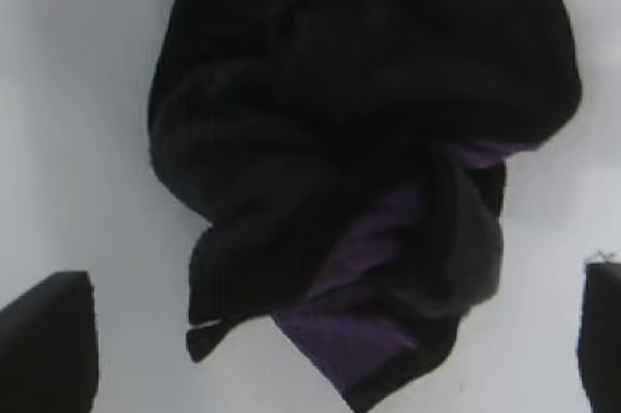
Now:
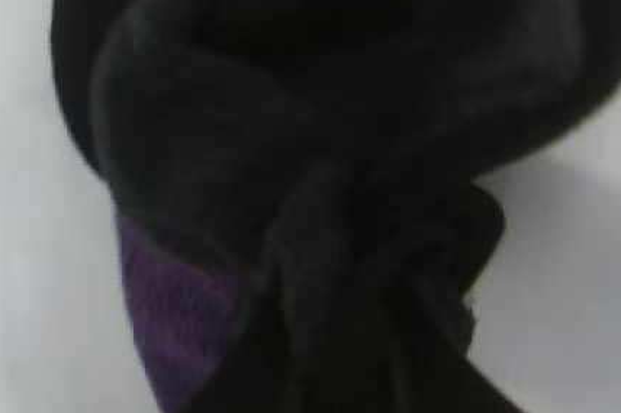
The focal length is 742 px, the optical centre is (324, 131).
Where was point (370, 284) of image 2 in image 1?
on the gripper
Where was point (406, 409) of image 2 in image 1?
on the gripper
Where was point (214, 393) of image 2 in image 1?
on the gripper
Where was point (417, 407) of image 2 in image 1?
on the gripper
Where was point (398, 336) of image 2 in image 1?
on the gripper
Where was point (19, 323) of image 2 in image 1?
out of view
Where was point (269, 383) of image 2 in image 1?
on the gripper
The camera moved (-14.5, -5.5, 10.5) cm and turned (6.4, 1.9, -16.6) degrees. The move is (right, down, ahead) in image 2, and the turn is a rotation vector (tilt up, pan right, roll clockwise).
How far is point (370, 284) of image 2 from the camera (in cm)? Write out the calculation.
Match in image 1: it moves with the camera, so can't triangulate
Depth ≈ 10.8 cm
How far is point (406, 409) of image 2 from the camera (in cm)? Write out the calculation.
Match in image 1: it moves with the camera, so can't triangulate
Depth ≈ 7.8 cm
